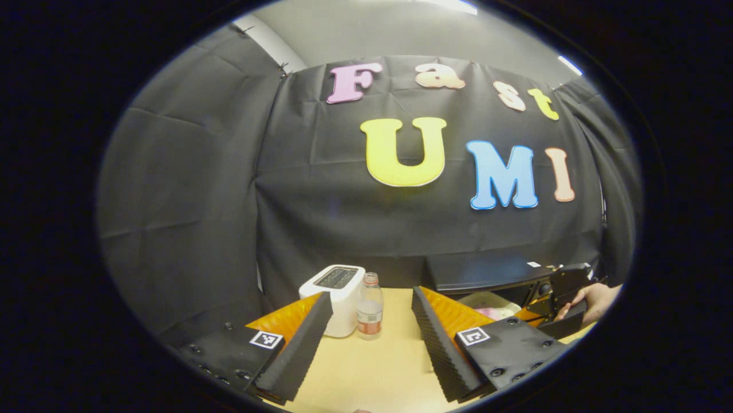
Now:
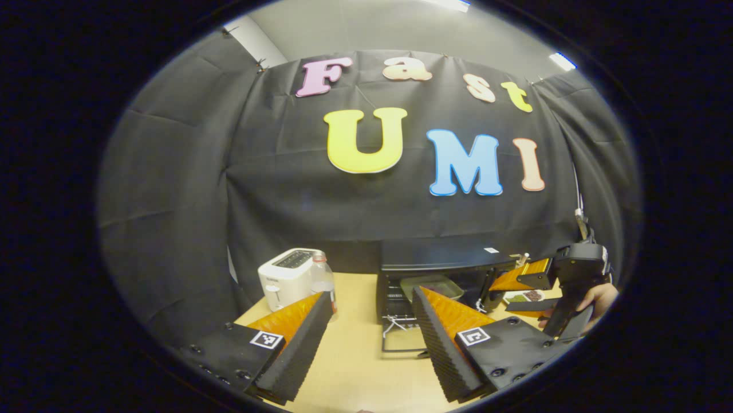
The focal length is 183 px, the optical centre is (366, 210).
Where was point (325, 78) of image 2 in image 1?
[356, 84]
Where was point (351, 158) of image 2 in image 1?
[392, 170]
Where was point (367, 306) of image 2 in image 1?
[408, 322]
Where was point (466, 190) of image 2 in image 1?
[505, 203]
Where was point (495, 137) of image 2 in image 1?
[529, 148]
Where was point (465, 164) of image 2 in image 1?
[504, 176]
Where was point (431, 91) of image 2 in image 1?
[466, 100]
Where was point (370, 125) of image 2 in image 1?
[409, 135]
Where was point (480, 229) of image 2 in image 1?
[517, 242]
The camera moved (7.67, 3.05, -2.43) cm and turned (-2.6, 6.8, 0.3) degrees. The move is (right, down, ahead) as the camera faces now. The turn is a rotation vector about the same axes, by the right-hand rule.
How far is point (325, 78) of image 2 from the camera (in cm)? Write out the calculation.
Match in image 1: (356, 84)
Lens distortion: too large to triangulate
Depth by eye: about 72.5 cm
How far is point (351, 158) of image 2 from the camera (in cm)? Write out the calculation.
Match in image 1: (392, 170)
Lens distortion: too large to triangulate
Depth by eye: about 70.4 cm
